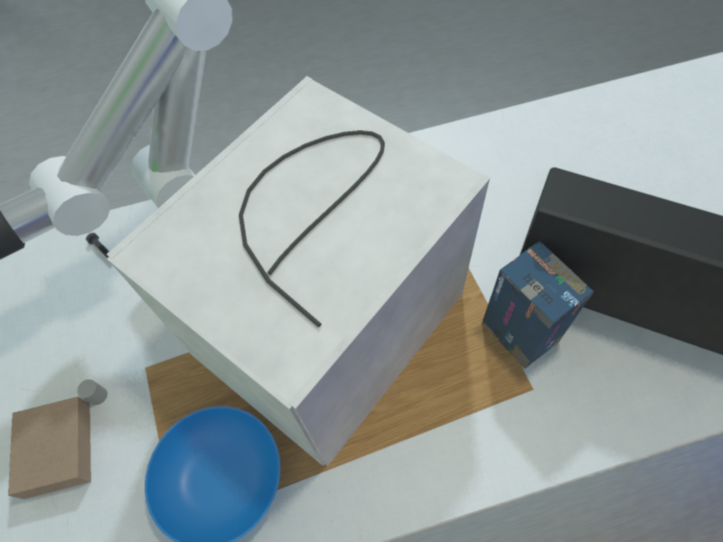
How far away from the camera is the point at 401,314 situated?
24.30 inches

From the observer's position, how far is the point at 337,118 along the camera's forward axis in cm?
65.4

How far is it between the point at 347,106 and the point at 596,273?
0.373 metres

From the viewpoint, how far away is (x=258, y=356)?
1.708ft

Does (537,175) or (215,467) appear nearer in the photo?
(215,467)

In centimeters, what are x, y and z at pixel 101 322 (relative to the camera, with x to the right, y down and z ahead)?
(-38.6, 7.7, 85.2)

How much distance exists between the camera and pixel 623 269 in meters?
0.691

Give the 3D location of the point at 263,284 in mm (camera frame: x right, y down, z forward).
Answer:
(-95, 13, 556)

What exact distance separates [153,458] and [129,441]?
0.237 ft

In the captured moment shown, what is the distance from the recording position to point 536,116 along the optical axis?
1003 millimetres

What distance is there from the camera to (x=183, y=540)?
671 millimetres

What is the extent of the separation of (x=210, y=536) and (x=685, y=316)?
2.125 feet

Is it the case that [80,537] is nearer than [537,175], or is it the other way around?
[80,537]

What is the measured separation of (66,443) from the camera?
0.731 meters

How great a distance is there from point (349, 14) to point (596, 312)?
2155 mm

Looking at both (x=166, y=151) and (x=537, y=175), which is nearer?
(x=166, y=151)

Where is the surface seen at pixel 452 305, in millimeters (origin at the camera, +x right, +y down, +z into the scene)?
(131, 50, 829)

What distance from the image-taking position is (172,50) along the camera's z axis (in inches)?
24.06

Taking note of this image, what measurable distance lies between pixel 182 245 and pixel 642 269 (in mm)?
520

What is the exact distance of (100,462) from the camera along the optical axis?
755 millimetres

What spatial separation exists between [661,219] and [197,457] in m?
0.755
